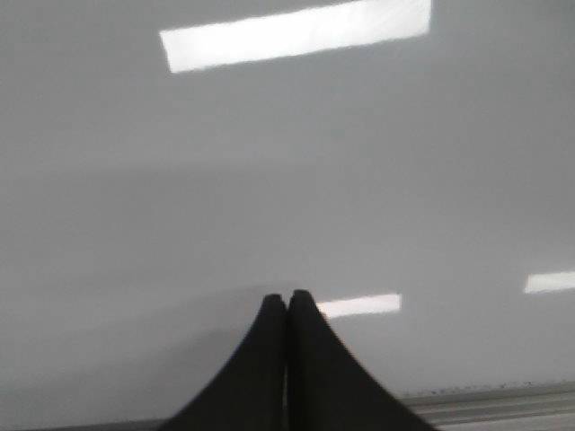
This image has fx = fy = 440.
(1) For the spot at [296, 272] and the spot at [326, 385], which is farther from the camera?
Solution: The spot at [296, 272]
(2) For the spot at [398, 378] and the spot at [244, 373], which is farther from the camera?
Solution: The spot at [398, 378]
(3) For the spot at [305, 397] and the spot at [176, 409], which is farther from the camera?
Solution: The spot at [176, 409]
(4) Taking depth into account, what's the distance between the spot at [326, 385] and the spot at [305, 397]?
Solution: 4 millimetres
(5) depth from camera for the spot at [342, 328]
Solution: 195 millimetres
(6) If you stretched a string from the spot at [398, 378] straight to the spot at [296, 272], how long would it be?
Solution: 66 millimetres
